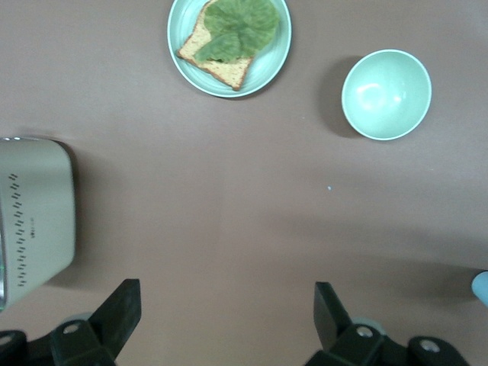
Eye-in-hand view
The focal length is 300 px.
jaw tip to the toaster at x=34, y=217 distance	16 inches.
